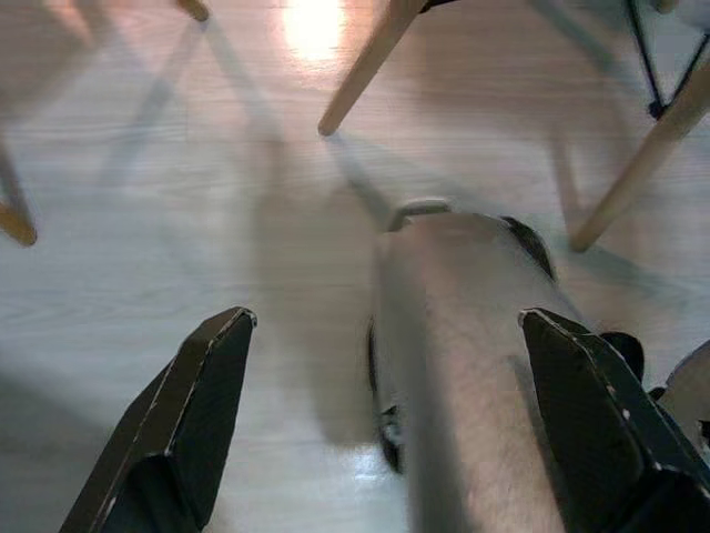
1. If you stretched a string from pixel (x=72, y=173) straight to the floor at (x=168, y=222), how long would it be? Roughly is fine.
136 mm.
